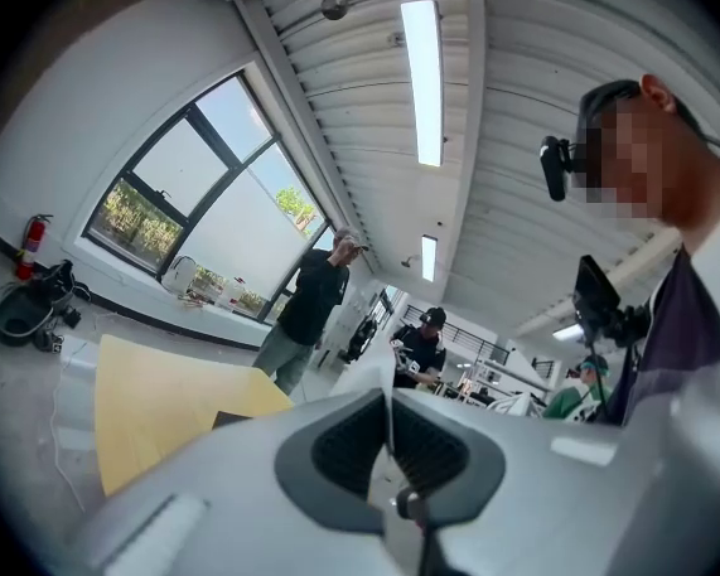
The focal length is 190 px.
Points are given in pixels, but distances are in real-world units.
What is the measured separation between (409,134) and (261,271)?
2.543m

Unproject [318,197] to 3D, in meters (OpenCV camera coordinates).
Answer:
(-0.680, -1.452, 2.889)

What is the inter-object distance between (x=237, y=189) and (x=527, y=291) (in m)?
4.280

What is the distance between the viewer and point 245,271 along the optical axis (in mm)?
2455

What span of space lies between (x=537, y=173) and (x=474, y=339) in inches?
261.60

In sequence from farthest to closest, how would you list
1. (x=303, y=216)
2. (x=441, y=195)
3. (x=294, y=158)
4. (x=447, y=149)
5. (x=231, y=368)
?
(x=303, y=216)
(x=294, y=158)
(x=441, y=195)
(x=447, y=149)
(x=231, y=368)

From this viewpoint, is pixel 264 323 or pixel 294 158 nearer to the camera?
pixel 294 158

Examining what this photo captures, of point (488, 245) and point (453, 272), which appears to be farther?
point (453, 272)

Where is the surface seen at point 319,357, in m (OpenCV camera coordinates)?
(-0.810, 1.362, 3.602)

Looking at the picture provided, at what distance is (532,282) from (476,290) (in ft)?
3.789

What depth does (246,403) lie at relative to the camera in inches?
19.21

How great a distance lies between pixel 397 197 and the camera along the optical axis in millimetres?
2399

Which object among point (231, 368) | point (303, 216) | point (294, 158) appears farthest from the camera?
point (303, 216)

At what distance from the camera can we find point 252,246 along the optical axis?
7.934 feet

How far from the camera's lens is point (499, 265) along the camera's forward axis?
230.5 centimetres

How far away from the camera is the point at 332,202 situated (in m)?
2.869

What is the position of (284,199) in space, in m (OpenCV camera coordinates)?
(-1.097, -1.265, 2.545)

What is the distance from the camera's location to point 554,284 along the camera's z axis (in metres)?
1.846

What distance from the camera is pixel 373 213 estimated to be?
10.048 feet

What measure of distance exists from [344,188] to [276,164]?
3.474ft

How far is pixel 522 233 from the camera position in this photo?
5.438 ft

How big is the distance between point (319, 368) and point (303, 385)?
1145 mm

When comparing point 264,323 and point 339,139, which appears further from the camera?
point 264,323
